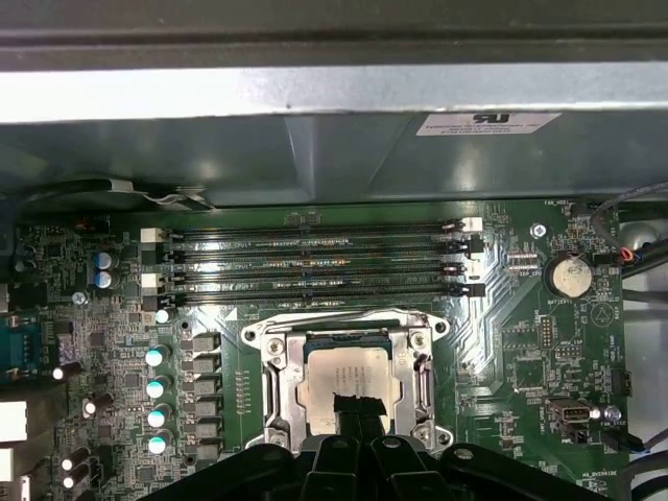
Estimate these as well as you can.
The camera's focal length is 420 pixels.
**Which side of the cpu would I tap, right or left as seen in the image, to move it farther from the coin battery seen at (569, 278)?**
right

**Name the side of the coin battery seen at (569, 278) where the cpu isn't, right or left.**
right

